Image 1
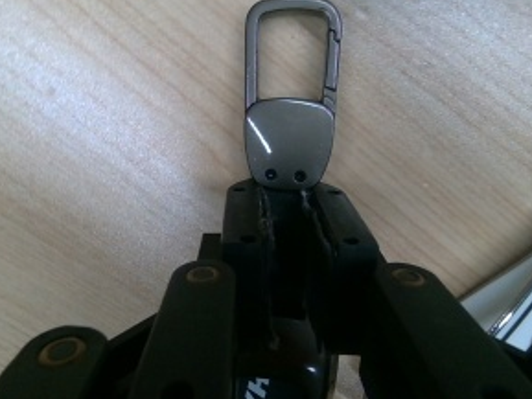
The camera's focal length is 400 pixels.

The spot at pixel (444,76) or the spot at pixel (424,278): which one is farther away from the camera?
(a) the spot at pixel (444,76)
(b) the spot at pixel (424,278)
(a)

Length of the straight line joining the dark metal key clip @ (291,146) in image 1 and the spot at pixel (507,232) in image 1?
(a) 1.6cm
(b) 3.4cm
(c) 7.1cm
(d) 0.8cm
(c)

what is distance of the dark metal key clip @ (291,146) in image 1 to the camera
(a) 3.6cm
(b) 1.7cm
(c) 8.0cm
(c)

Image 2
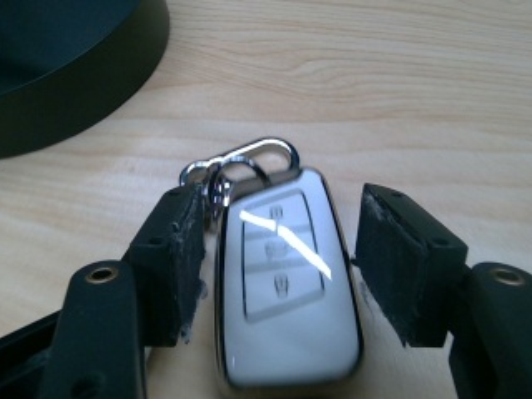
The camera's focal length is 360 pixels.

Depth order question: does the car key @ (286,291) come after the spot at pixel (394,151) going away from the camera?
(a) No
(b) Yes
(a)

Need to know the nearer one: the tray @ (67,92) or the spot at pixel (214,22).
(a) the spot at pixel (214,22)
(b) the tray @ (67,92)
(b)

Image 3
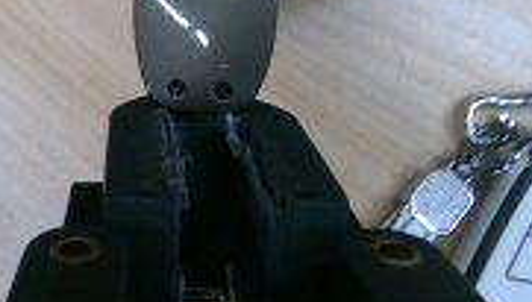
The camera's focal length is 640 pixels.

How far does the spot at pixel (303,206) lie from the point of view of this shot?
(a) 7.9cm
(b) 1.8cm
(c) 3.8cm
(a)

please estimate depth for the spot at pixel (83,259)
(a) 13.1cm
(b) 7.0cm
(b)

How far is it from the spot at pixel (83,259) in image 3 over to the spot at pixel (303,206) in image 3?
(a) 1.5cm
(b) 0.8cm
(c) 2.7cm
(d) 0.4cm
(c)

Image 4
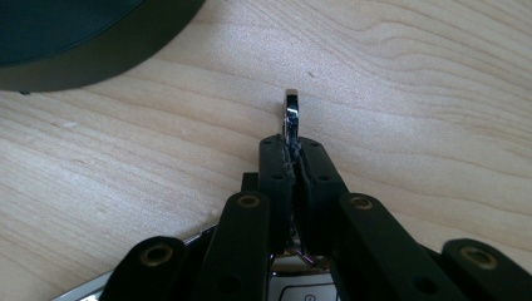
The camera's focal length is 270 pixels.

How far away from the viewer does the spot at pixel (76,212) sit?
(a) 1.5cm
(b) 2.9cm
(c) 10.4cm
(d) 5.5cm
(c)

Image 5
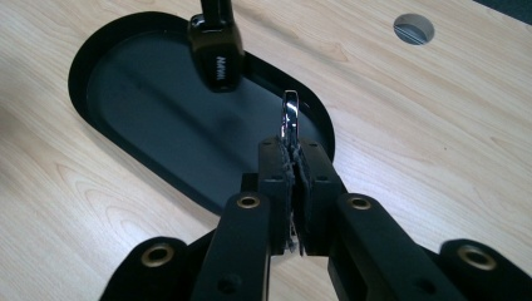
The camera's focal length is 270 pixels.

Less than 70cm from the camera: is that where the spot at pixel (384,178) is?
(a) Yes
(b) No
(a)

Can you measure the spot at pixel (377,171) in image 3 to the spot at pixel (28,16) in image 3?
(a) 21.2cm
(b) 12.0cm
(b)

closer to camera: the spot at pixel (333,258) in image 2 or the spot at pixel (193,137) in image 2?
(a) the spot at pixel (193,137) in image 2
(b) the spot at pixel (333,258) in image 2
(b)

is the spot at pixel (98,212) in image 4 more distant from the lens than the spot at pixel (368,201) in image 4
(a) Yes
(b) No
(a)

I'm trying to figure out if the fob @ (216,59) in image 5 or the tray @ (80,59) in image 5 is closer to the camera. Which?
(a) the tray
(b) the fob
(b)

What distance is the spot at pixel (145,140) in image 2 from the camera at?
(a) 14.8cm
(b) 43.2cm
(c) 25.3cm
(a)

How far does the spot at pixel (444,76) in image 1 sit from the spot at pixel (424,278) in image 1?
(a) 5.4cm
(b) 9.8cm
(a)

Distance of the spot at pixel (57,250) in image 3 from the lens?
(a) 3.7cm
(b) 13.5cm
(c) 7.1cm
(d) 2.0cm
(c)

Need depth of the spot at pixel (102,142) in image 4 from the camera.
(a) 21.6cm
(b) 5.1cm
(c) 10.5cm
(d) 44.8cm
(c)

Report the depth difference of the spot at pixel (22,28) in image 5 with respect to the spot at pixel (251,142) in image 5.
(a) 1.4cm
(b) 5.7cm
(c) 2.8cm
(b)

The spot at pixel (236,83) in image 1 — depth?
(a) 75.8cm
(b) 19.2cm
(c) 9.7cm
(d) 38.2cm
(c)

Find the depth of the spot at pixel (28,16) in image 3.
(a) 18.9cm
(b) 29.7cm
(a)

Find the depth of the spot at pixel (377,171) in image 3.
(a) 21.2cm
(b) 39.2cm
(a)

